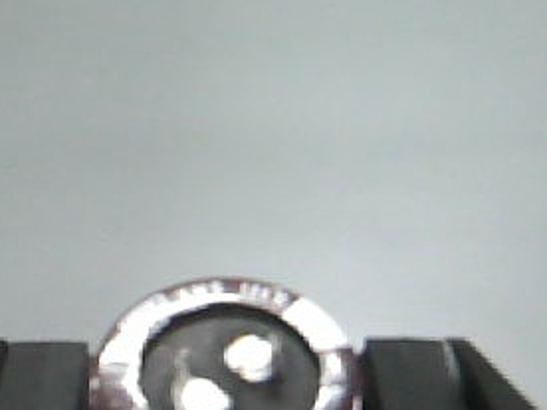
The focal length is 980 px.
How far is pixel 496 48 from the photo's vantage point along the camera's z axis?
1.73m

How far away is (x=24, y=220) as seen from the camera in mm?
1490

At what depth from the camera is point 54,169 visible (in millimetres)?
1525

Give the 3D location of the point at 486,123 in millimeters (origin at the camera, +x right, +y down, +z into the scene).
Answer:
(347, -134, 1619)

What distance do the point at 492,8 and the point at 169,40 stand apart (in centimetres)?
59.6

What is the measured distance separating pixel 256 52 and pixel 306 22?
124 millimetres

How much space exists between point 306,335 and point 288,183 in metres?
1.42

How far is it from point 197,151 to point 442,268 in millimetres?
431

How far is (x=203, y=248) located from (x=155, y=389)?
1.36 m

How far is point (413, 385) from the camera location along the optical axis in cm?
11.9

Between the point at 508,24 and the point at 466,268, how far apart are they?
1.770 ft

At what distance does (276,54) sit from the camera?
175.3cm

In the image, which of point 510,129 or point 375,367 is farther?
point 510,129

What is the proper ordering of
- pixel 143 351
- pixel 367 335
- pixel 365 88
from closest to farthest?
pixel 143 351 < pixel 367 335 < pixel 365 88

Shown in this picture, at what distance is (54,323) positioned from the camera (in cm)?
145.6

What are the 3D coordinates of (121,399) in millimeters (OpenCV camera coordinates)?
(-17, 22, 113)

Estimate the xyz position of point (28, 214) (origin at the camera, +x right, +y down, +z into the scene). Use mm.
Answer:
(-376, 15, 1493)

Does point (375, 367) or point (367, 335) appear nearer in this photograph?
point (375, 367)

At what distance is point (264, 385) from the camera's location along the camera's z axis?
0.380ft

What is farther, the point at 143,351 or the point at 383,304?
the point at 383,304

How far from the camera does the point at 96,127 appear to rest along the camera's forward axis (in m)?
1.59

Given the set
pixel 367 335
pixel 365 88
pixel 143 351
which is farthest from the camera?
pixel 365 88

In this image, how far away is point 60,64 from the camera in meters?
1.69
